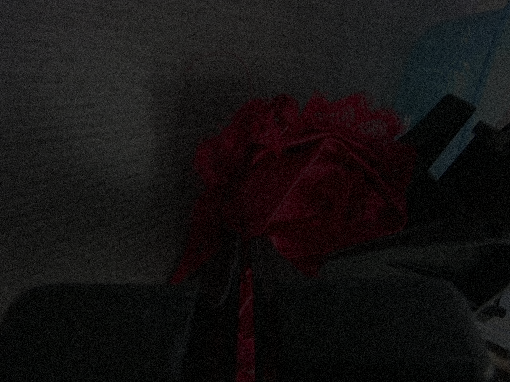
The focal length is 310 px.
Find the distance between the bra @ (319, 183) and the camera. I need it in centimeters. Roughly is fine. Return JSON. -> {"estimate_cm": 14}
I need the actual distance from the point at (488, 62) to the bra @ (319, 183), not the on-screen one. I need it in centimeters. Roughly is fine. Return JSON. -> {"estimate_cm": 21}
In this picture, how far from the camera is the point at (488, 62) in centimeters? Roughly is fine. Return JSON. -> {"estimate_cm": 25}
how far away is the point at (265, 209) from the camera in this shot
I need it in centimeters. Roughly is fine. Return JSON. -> {"estimate_cm": 13}
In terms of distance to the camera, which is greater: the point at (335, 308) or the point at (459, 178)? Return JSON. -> {"estimate": "point at (459, 178)"}
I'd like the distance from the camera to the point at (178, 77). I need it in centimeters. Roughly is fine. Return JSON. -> {"estimate_cm": 13}
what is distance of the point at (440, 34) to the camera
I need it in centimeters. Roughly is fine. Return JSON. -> {"estimate_cm": 29}
